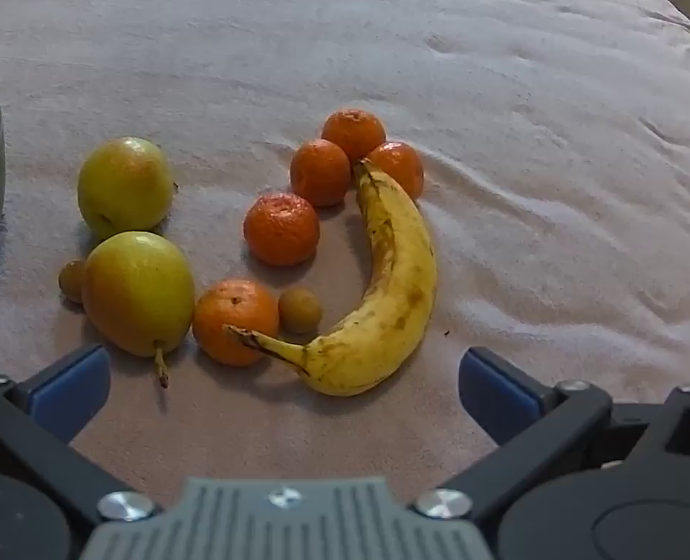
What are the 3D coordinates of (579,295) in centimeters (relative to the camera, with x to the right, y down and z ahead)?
(16.1, 1.4, 34.8)

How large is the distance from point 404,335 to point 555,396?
189 millimetres

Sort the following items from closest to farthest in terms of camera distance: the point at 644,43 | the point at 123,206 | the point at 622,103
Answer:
the point at 123,206 < the point at 622,103 < the point at 644,43

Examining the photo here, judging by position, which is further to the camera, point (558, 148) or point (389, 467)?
point (558, 148)

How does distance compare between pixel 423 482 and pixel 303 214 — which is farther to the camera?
pixel 303 214

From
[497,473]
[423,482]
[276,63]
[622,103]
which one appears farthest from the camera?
[622,103]

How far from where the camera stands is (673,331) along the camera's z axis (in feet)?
1.118

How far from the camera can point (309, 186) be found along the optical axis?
359 millimetres

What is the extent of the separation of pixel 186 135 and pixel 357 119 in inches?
5.38

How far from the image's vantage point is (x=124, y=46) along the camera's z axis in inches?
19.05

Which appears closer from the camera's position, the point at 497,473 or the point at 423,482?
the point at 497,473

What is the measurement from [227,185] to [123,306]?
0.469 feet

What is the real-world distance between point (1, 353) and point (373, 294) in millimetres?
217

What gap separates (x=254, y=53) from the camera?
49.5 centimetres

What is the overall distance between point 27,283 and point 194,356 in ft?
0.404

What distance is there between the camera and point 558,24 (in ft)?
2.172

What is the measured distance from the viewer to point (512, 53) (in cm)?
57.0

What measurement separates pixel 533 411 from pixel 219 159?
13.38 inches

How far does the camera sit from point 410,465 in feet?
0.877

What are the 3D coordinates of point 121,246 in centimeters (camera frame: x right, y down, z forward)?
(-11.8, -1.6, 27.2)

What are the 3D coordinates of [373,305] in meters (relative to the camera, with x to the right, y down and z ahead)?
(0.015, 0.014, 0.291)

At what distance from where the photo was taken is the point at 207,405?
0.273 metres

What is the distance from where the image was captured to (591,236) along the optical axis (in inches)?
15.19
